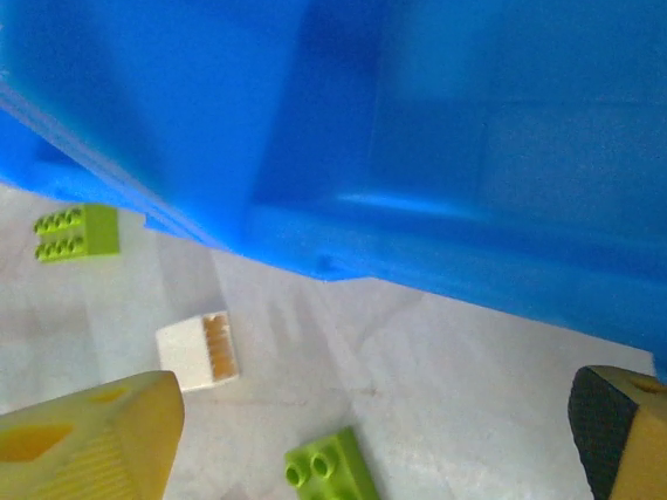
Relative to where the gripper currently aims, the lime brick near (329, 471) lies 1.6 cm to the left and 8.1 cm down.
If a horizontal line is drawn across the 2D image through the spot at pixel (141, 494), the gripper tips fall above it.
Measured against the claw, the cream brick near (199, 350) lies left.
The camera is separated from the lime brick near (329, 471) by 16.4 cm.
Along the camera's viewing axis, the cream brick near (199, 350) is 20.5 cm out.
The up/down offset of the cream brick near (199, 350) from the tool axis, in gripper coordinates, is 7.0 cm down.
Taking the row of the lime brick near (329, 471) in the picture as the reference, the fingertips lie above it.
